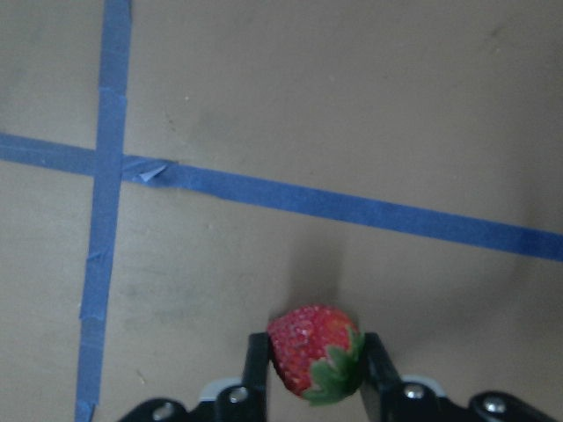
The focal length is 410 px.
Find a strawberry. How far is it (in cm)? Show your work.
Pixel: (318, 343)
Endpoints: (309, 305), (328, 402)
Span in pixels = √((328 − 309)² + (402 − 305)²) = 99 px
True span ≈ 3.2 cm
Distance from the camera = focal length × true span ÷ span in pixels = 410 × 3.2 ÷ 99 = 13.3 cm
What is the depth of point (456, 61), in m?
0.134
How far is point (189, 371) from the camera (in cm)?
16.6
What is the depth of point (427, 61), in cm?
13.5
